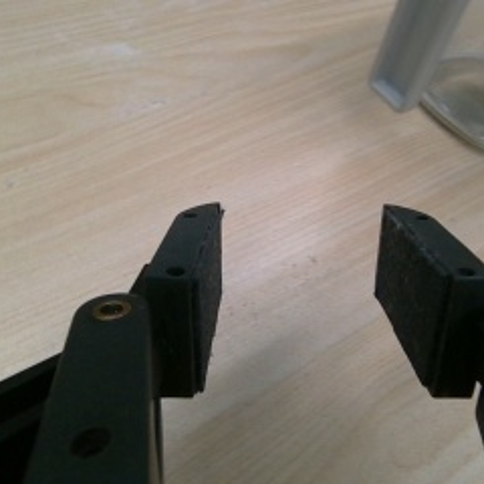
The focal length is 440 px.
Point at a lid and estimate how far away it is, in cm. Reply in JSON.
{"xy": [424, 45], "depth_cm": 14.7}
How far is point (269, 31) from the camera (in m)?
0.225
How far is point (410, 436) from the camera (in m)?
0.118
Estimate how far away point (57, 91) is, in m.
0.181
